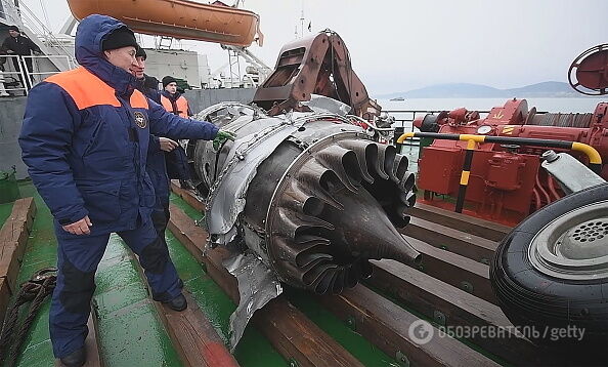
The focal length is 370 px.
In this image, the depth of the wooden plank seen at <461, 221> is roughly 293.8 cm.
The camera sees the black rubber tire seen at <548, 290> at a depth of 143.1 cm.
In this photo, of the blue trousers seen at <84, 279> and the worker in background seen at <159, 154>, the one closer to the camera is the blue trousers.
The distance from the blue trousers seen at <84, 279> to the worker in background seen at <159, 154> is 103.1 cm.
